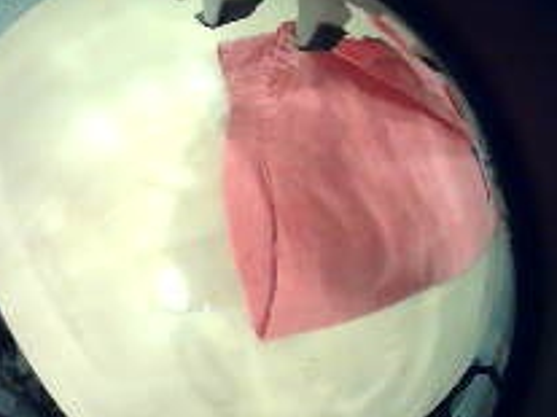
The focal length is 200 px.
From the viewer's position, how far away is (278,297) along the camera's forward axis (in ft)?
0.357

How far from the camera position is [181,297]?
0.109 meters

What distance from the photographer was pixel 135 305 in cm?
9.8

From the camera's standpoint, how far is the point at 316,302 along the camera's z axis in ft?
0.374

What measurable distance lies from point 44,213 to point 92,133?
0.072 meters

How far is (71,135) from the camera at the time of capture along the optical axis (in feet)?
0.310

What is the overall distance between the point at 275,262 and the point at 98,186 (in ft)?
0.395

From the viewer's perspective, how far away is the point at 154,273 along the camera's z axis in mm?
105

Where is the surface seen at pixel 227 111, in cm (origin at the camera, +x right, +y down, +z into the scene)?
(-2.5, -6.0, 12.7)

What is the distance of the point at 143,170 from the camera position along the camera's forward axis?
0.356ft

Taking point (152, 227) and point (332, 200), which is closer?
point (152, 227)

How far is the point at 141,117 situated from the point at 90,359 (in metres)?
0.197

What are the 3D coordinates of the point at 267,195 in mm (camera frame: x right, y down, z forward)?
(-6, -7, 120)

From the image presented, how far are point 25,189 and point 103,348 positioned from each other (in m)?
0.153

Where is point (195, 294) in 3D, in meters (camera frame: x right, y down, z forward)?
(-0.048, 0.053, 0.112)

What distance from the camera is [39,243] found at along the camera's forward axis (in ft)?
0.251

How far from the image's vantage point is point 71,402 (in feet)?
0.196

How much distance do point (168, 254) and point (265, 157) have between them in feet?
0.264
